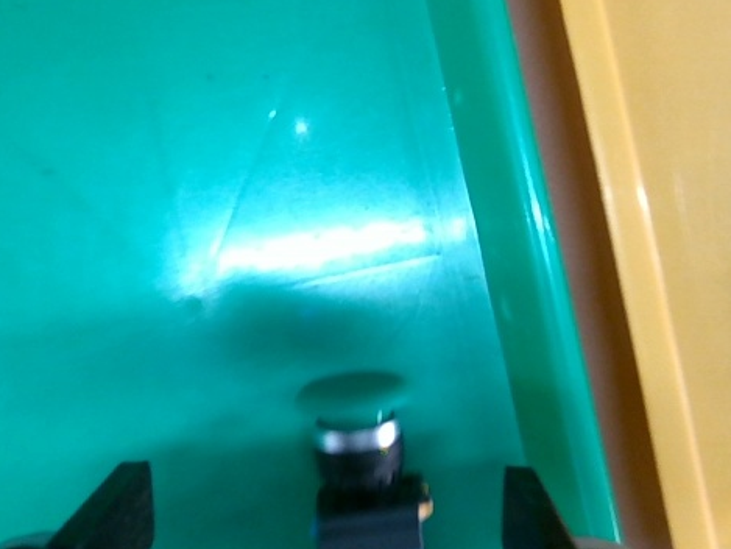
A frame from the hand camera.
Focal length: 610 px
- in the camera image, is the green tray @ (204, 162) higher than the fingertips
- yes
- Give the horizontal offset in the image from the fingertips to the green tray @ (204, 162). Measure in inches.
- 1.9 in left
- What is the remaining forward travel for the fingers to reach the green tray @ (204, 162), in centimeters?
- 6.3 cm
